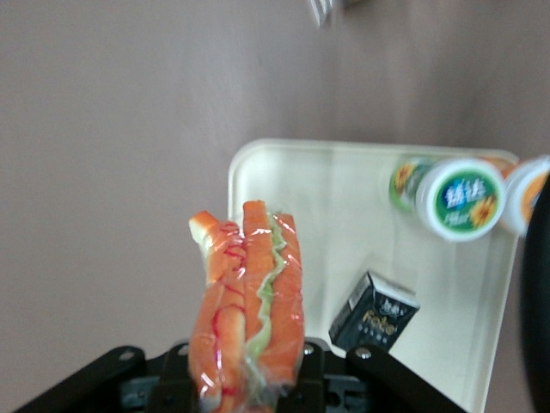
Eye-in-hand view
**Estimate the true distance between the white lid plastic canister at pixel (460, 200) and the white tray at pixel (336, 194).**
10.8 centimetres

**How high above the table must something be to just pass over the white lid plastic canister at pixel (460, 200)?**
8.6 centimetres

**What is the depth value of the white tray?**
30.1 centimetres

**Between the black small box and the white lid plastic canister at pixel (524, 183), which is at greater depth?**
the black small box

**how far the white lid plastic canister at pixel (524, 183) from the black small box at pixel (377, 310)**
15.0 centimetres

